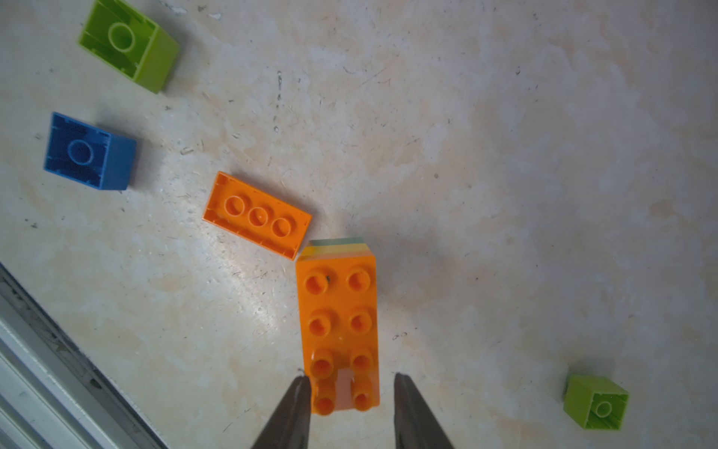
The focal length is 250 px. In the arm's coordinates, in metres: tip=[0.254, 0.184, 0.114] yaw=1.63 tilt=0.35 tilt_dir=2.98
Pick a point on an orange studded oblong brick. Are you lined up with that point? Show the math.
Orange studded oblong brick: pixel (338, 330)
Spot straight below the gripper: (352, 358)
Error right in the image ≈ -0.005 m
Error up in the image ≈ 0.012 m
Image right, in the arm's axes = (cos(yaw), sin(yaw)) = (cos(1.63), sin(1.63)) = (-0.059, 0.998)
Image up, in the arm's axes = (-sin(yaw), cos(yaw)) = (-0.998, -0.059)
Move = error right × image right + error up × image up = -0.005 × (-0.059, 0.998) + 0.012 × (-0.998, -0.059) = (-0.012, -0.006) m
Goal = tip + move = (0.254, 0.184) + (-0.012, -0.006) = (0.242, 0.178) m
Length of the move = √((-0.012)² + (-0.006)²) = 0.013 m
Lined up (within 0.02 m)? 0.013 < 0.02, so yes
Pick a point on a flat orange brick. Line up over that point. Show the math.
Flat orange brick: pixel (257, 216)
Spot straight below the gripper: (352, 358)
Error right in the image ≈ -0.061 m
Error up in the image ≈ 0.055 m
Image right, in the arm's axes = (cos(yaw), sin(yaw)) = (cos(1.63), sin(1.63)) = (-0.059, 0.998)
Image up, in the arm's axes = (-sin(yaw), cos(yaw)) = (-0.998, -0.059)
Move = error right × image right + error up × image up = -0.061 × (-0.059, 0.998) + 0.055 × (-0.998, -0.059) = (-0.051, -0.064) m
Goal = tip + move = (0.254, 0.184) + (-0.051, -0.064) = (0.203, 0.120) m
Length of the move = √((-0.051)² + (-0.064)²) = 0.082 m
Lined up to begin with (within 0.02 m)? 0.082 ≥ 0.02, so no
